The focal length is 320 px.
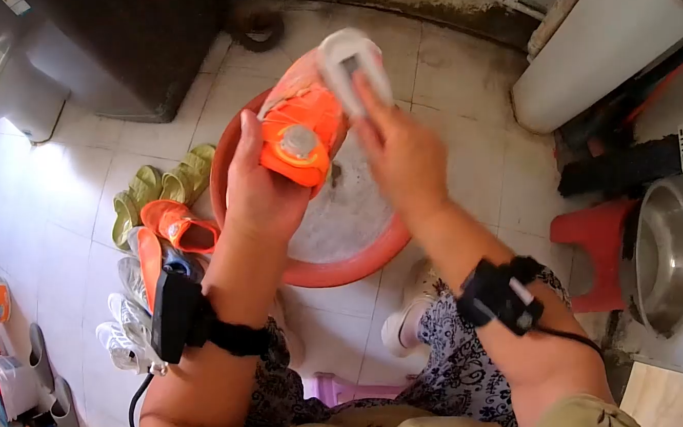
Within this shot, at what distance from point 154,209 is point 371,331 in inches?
24.48

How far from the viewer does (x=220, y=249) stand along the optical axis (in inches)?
9.81

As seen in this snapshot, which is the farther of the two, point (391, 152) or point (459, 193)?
point (459, 193)

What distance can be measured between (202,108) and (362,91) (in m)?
0.726

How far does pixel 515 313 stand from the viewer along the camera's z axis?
0.676 feet

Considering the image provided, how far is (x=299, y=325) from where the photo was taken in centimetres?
73.9

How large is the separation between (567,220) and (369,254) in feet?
2.203

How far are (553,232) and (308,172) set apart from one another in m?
0.868

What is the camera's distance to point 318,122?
290mm

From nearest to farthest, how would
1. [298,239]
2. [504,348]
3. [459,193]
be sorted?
[504,348]
[298,239]
[459,193]

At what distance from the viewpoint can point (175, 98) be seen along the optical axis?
82.2cm

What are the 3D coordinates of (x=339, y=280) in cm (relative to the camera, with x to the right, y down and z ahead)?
(-0.4, 14.0, 65.5)

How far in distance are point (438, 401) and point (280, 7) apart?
114.2 cm

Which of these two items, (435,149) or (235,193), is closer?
(235,193)

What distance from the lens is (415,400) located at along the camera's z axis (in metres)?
0.384

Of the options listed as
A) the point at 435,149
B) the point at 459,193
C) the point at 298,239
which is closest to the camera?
the point at 435,149

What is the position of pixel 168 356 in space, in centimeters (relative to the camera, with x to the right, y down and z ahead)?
(-13.3, 10.9, 19.7)

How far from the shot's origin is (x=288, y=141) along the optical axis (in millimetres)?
259

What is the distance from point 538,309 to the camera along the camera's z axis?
0.202 metres

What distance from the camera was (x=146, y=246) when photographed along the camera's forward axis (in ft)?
2.266

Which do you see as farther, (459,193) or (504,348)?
(459,193)

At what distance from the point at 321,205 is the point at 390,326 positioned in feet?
1.065

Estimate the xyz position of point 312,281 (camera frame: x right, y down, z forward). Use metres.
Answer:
(-0.060, 0.140, 0.641)
